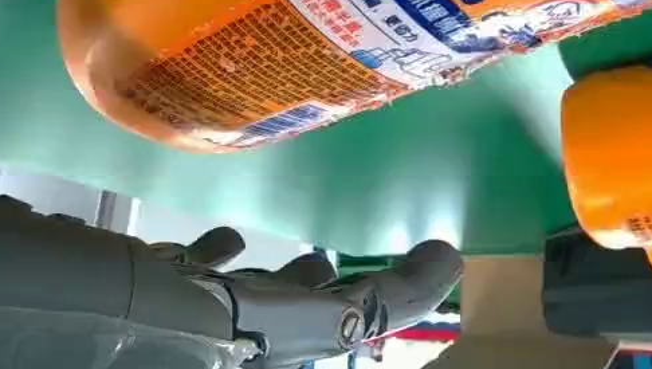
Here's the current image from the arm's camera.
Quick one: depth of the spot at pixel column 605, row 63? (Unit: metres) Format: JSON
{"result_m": 0.266}
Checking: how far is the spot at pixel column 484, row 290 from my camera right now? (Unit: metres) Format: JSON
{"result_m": 0.843}
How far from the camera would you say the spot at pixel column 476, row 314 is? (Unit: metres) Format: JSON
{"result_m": 0.848}
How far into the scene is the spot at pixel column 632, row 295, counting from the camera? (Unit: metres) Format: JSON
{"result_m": 0.531}
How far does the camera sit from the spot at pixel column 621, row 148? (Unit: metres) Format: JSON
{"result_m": 0.242}
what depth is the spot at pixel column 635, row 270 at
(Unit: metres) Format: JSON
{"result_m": 0.524}
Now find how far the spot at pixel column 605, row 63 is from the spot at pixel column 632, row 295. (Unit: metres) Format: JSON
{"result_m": 0.339}
